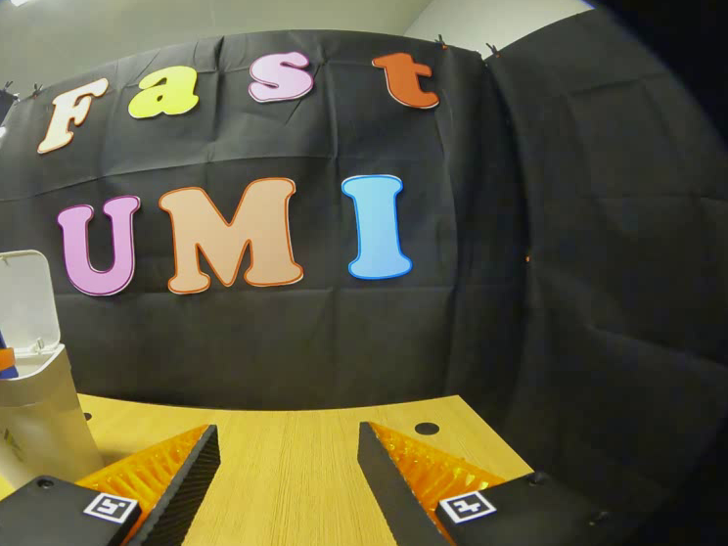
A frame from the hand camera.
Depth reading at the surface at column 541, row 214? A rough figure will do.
~33 in
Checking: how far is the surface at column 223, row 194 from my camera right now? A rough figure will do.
~28 in
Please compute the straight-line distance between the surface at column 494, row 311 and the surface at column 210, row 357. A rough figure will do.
~30 in
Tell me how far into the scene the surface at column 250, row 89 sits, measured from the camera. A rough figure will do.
~30 in
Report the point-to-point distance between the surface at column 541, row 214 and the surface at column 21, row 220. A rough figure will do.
~64 in
